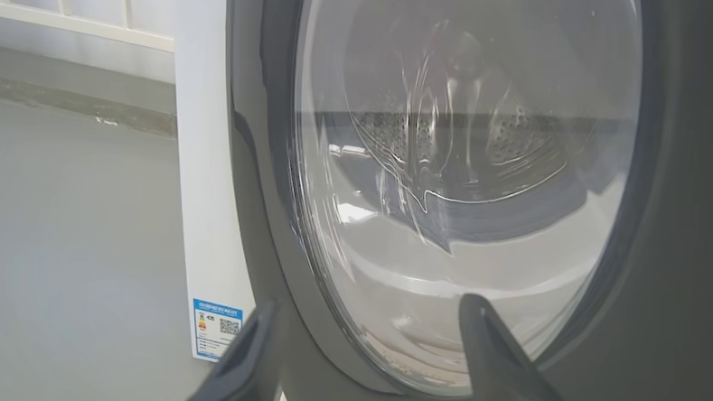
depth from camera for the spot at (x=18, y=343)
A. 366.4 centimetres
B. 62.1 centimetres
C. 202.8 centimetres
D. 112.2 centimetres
B.
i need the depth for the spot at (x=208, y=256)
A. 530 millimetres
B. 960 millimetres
A.
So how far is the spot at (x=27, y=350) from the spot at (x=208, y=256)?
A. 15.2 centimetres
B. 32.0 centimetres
B.
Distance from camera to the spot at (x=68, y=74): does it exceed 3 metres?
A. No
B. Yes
A.
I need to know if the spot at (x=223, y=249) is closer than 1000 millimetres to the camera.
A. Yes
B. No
A.
